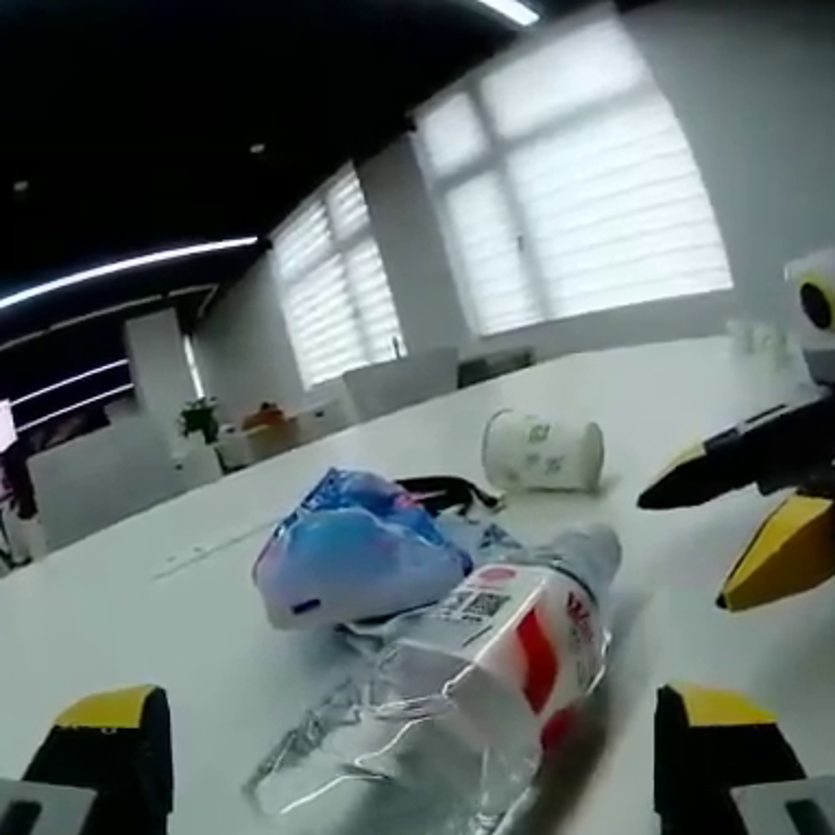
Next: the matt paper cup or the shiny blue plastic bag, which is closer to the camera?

The shiny blue plastic bag

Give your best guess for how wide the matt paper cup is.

0.059 m

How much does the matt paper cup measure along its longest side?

0.098 m

